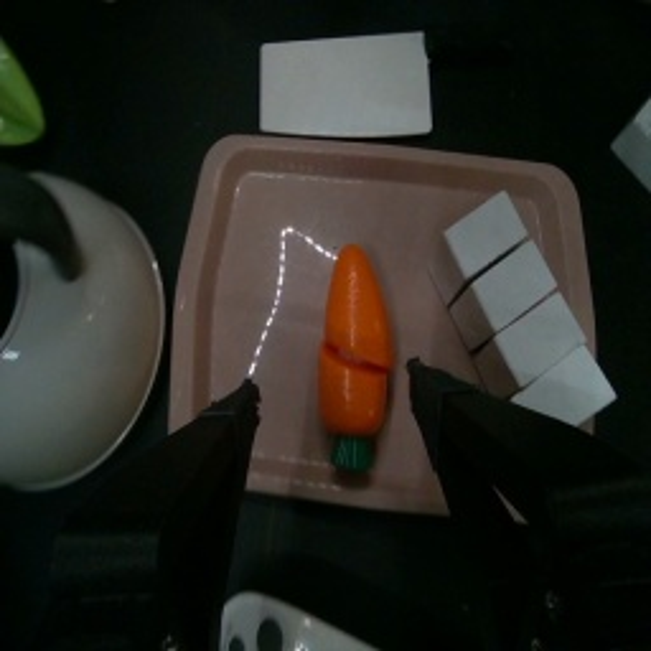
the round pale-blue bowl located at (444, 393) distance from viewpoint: not visible
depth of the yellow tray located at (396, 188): not found
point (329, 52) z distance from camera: 231 millimetres
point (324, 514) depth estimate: 191 millimetres
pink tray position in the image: (227, 347)
